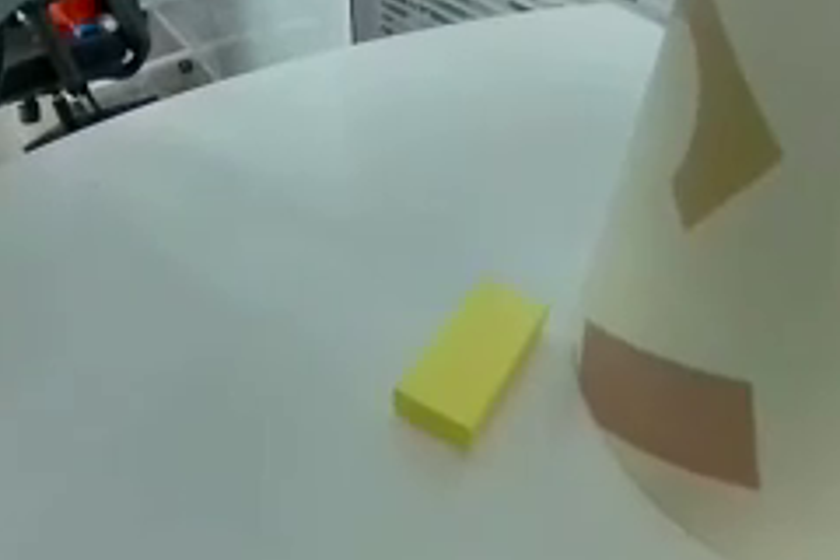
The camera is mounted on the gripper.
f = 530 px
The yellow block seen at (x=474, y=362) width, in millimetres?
30 millimetres
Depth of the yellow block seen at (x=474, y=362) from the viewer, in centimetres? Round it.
18 centimetres
